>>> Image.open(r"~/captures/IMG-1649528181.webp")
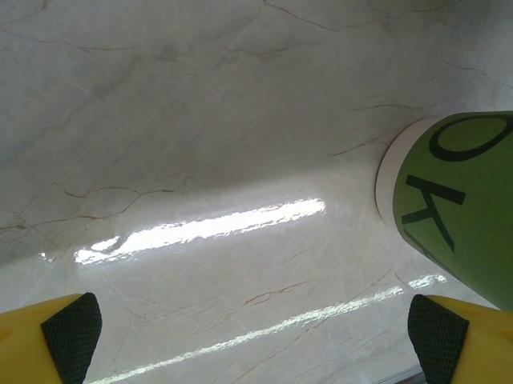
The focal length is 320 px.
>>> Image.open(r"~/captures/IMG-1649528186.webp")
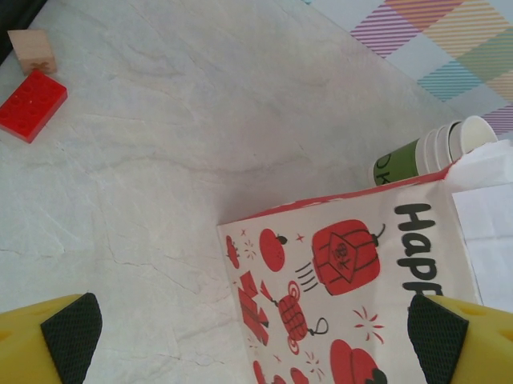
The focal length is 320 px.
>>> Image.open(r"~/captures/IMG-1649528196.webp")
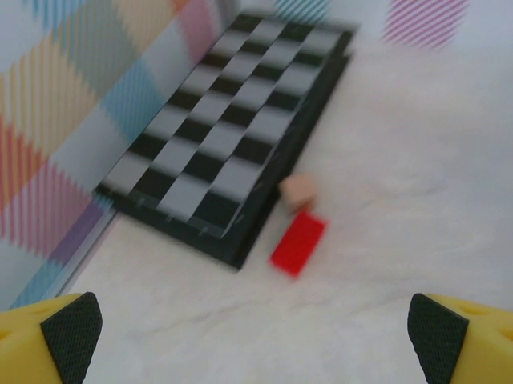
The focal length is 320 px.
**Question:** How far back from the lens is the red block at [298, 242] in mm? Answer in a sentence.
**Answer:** The range from the camera to the red block at [298, 242] is 306 millimeters.

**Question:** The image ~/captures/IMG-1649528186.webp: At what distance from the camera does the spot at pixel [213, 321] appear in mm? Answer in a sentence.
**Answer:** The camera sees the spot at pixel [213, 321] at a depth of 350 millimeters.

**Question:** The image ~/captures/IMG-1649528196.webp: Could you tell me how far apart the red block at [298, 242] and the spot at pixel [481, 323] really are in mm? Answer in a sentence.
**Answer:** The direct distance between the red block at [298, 242] and the spot at pixel [481, 323] works out to 235 millimeters.

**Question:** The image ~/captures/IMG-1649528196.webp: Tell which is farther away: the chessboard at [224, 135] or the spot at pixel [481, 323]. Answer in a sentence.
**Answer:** Of the chessboard at [224, 135] and the spot at pixel [481, 323], the one farther from the camera is the chessboard at [224, 135].

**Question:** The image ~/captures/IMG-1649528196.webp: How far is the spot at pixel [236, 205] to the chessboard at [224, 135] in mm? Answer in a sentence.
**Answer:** distance from the spot at pixel [236, 205] to the chessboard at [224, 135] is roughly 93 millimeters

